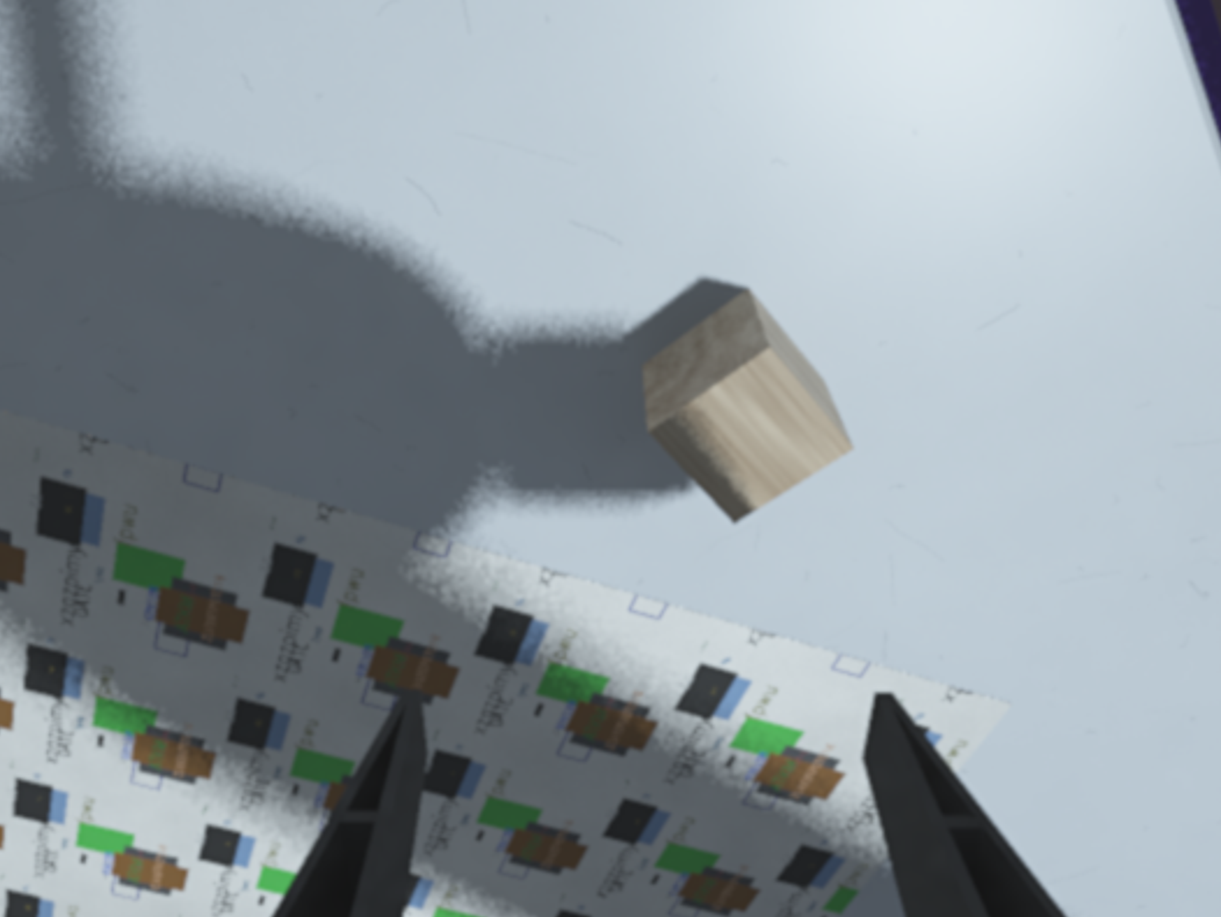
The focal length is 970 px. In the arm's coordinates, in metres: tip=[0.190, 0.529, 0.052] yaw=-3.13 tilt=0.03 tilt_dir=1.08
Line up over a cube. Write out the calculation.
Cube: at (741, 409)
Going straight down, the gripper lands at: (631, 480)
Error right in the image ≈ 0.017 m
Error up in the image ≈ 0.032 m
Image right, in the arm's axes = (cos(yaw), sin(yaw)) = (cos(-3.13), sin(-3.13)) = (-1.000, -0.012)
Image up, in the arm's axes = (-sin(yaw), cos(yaw)) = (0.012, -1.000)
Move = error right × image right + error up × image up = 0.017 × (-1.000, -0.012) + 0.032 × (0.012, -1.000) = (-0.017, -0.032) m
New position = tip + move = (0.190, 0.529) + (-0.017, -0.032) = (0.173, 0.497) m
Length of the move = √((-0.017)² + (-0.032)²) = 0.036 m
Lined up before the move (within 0.02 m)? 0.036 ≥ 0.02, so no
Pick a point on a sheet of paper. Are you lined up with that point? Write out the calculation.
Sheet of paper: at (203, 706)
Going straight down, the gripper lands at: (631, 480)
Error right in the image ≈ -0.103 m
Error up in the image ≈ -0.067 m
Image right, in the arm's axes = (cos(yaw), sin(yaw)) = (cos(-3.13), sin(-3.13)) = (-1.000, -0.012)
Image up, in the arm's axes = (-sin(yaw), cos(yaw)) = (0.012, -1.000)
Move = error right × image right + error up × image up = -0.103 × (-1.000, -0.012) + (-0.067) × (0.012, -1.000) = (0.102, 0.068) m
New position = tip + move = (0.190, 0.529) + (0.102, 0.068) = (0.292, 0.597) m
Length of the move = √(0.102² + 0.068²) = 0.123 m
Lined up (within 0.02 m)? 0.123 ≥ 0.02, so no
